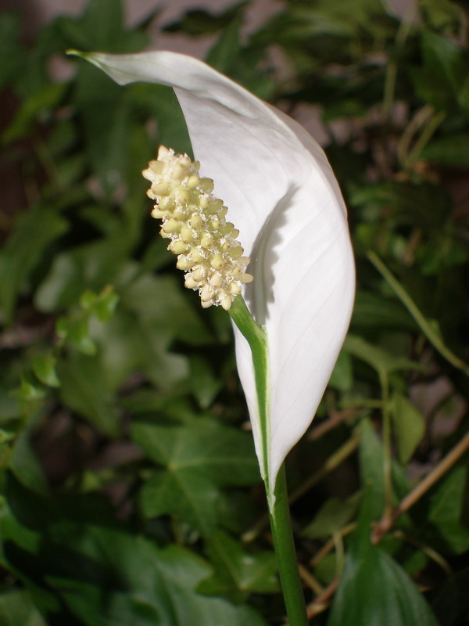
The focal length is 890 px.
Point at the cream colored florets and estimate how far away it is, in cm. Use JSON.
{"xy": [197, 228], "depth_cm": 19.3}
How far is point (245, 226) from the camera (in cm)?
21.2
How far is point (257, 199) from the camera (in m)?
0.208
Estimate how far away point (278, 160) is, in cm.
19.6
